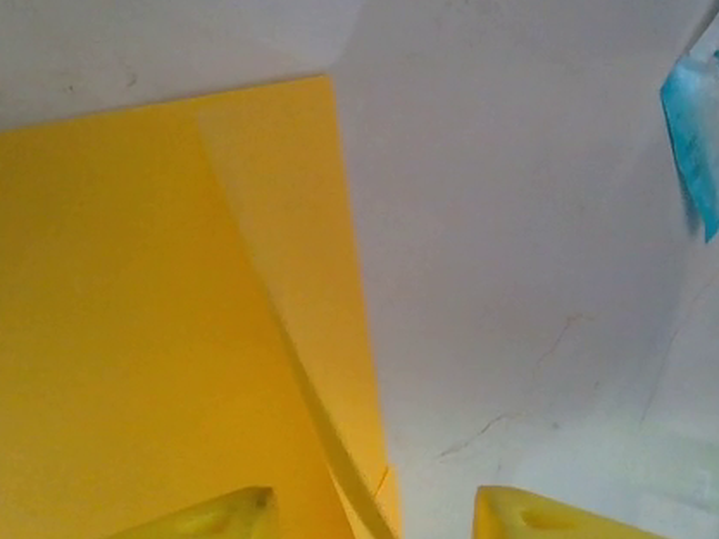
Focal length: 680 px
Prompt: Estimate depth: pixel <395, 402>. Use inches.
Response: About 7.3 in

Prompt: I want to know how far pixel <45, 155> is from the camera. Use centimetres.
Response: About 11.0 cm

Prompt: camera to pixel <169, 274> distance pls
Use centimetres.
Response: About 13.0 cm

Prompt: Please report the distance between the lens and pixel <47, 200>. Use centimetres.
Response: About 11.2 cm

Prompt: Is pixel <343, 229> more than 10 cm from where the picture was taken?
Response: Yes

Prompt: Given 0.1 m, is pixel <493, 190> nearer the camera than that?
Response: No

